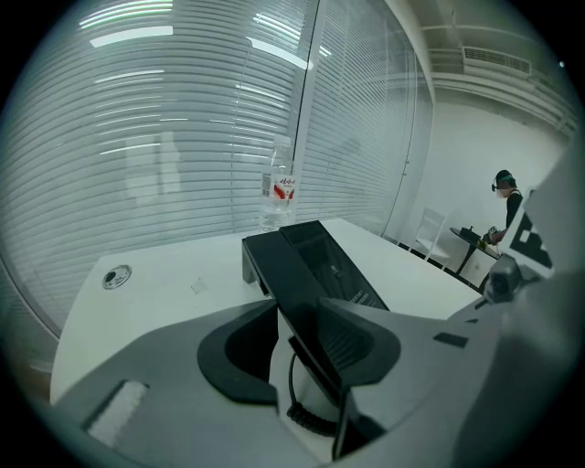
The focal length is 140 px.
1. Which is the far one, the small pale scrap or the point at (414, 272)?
the point at (414, 272)
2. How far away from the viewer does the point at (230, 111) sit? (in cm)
around 24.3 centimeters
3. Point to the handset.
(290, 265)
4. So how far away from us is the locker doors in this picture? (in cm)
not in view
